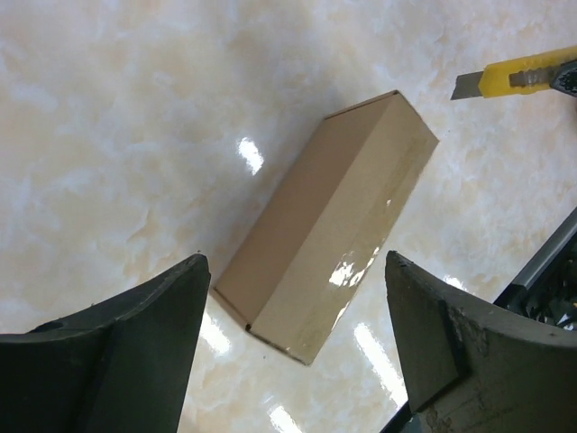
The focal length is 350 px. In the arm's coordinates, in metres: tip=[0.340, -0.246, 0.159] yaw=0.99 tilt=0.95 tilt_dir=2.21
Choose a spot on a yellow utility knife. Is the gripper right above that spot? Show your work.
Yellow utility knife: pixel (552, 69)
Where the gripper would land: (217, 241)
Gap right in the picture ≈ 0.154 m
Gap up in the picture ≈ 0.102 m
Picture right, in the arm's axes = (cos(yaw), sin(yaw)) = (cos(0.99), sin(0.99)) = (0.549, 0.836)
Picture up, in the arm's axes = (-sin(yaw), cos(yaw)) = (-0.836, 0.549)
Move = gap right × picture right + gap up × picture up = 0.154 × (0.549, 0.836) + 0.102 × (-0.836, 0.549) = (-0.001, 0.185) m
Goal = tip + move = (0.340, -0.246) + (-0.001, 0.185) = (0.339, -0.061) m
Length of the move = √((-0.001)² + 0.185²) = 0.185 m
Lined up (within 0.02 m)? 0.185 ≥ 0.02, so no
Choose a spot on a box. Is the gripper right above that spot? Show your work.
Box: pixel (293, 277)
Where the gripper would land: (217, 241)
Gap right in the picture ≈ 0.023 m
Gap up in the picture ≈ -0.016 m
Picture right, in the arm's axes = (cos(yaw), sin(yaw)) = (cos(0.99), sin(0.99)) = (0.549, 0.836)
Picture up, in the arm's axes = (-sin(yaw), cos(yaw)) = (-0.836, 0.549)
Move = gap right × picture right + gap up × picture up = 0.023 × (0.549, 0.836) + (-0.016) × (-0.836, 0.549) = (0.026, 0.010) m
Goal = tip + move = (0.340, -0.246) + (0.026, 0.010) = (0.366, -0.236) m
Length of the move = √(0.026² + 0.010²) = 0.028 m
Lined up (within 0.02 m)? 0.028 ≥ 0.02, so no
